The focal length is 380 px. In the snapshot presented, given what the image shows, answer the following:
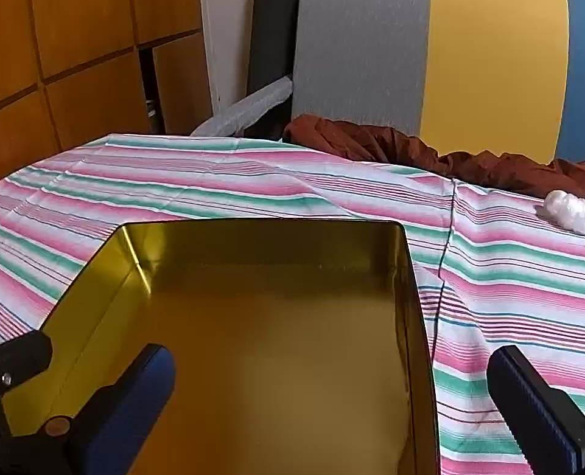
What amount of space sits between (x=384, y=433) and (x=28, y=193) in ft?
2.299

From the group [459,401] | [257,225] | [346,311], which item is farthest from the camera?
[257,225]

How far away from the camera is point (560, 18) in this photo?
0.652 m

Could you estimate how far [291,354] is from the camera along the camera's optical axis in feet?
0.895

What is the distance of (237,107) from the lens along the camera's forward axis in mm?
851

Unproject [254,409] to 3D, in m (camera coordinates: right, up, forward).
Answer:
(-0.028, -0.117, 0.238)

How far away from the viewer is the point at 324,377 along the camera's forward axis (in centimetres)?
25.3

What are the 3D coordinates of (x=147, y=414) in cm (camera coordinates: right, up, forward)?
(-4.1, -4.8, 8.9)

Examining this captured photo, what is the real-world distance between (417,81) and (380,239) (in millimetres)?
734

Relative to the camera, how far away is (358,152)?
59.3 cm

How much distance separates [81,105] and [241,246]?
2.846 feet

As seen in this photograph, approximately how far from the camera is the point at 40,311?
0.333 meters

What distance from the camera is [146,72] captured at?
43.72 inches

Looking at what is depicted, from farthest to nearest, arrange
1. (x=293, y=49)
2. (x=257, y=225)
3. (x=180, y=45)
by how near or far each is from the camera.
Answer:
1. (x=180, y=45)
2. (x=293, y=49)
3. (x=257, y=225)

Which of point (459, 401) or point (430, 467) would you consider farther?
point (459, 401)

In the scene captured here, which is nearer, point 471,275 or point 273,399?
point 273,399

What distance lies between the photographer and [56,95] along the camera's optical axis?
0.808 metres

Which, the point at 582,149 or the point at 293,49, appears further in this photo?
the point at 293,49

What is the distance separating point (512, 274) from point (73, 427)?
1.180 feet

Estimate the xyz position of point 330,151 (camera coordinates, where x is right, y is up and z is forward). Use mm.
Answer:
(58, 136, 579)

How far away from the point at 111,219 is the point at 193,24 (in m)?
1.131

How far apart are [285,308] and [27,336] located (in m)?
0.214

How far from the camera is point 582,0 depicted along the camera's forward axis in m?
0.612
